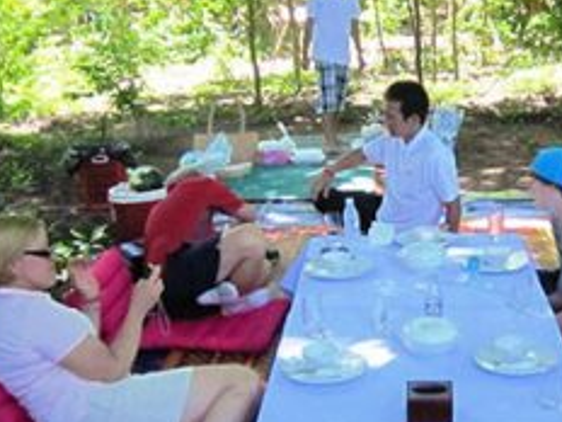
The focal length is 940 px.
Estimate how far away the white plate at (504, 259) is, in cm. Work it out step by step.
Edges: (479, 263), (529, 259)
Real size ≈ 21.8 cm
Size in pixels = √((529 − 479)² + (263 − 259)²) = 50 px
Depth = focal length × real size ÷ size in pixels = 940 × 21.8 ÷ 50 = 409.8 cm
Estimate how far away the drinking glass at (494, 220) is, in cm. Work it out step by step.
Edges: (496, 204), (495, 236)
Real size ≈ 15.9 cm
Size in pixels = √((496 − 495)² + (236 − 204)²) = 32 px
Depth = focal length × real size ÷ size in pixels = 940 × 15.9 ÷ 32 = 467.1 cm
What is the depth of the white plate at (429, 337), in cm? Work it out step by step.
Edges: (401, 333), (458, 336)
Real size ≈ 19.9 cm
Size in pixels = √((458 − 401)² + (336 − 333)²) = 57 px
Depth = focal length × real size ÷ size in pixels = 940 × 19.9 ÷ 57 = 328.2 cm
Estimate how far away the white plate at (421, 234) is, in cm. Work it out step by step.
Edges: (395, 238), (449, 234)
Real size ≈ 25.9 cm
Size in pixels = √((449 − 395)² + (238 − 234)²) = 54 px
Depth = focal length × real size ÷ size in pixels = 940 × 25.9 ÷ 54 = 450.9 cm
